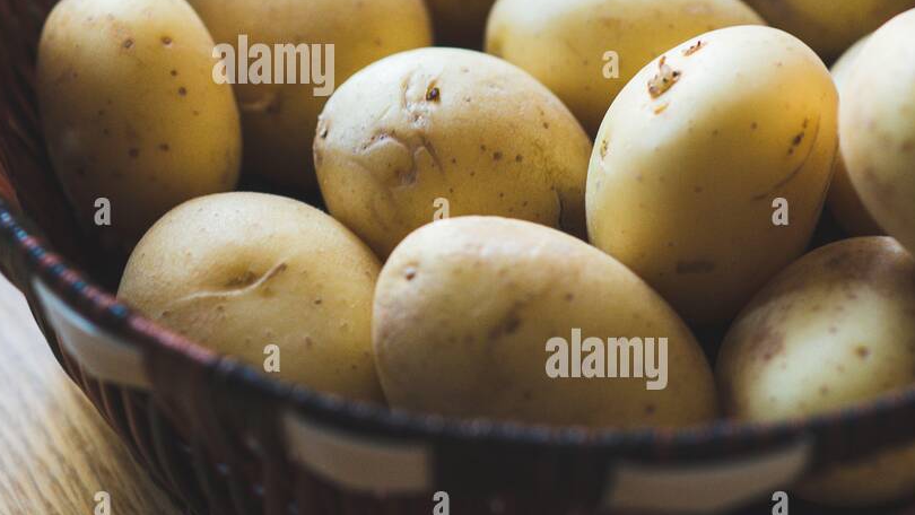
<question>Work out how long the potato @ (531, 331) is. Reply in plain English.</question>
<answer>I make the potato @ (531, 331) about 7.2 centimetres.</answer>
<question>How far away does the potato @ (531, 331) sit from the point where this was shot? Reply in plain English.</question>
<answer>The camera is 45.5 centimetres from the potato @ (531, 331).</answer>
